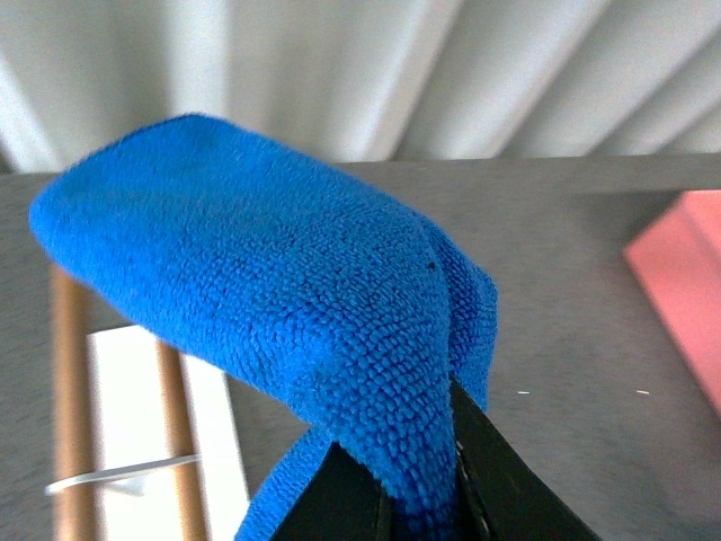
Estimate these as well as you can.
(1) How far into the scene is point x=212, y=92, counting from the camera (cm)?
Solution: Somewhere near 38.8 cm.
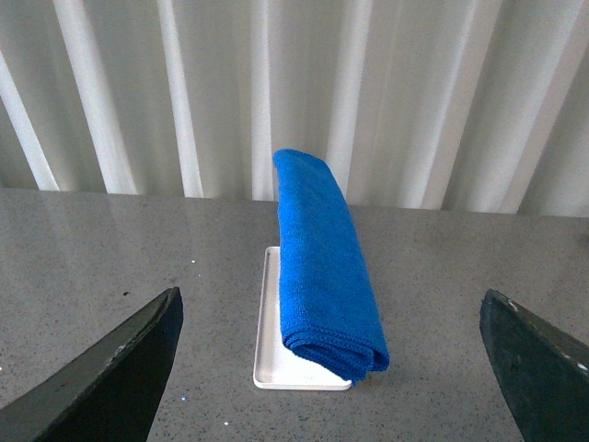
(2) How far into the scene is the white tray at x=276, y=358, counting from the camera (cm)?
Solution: Somewhere near 41.2 cm.
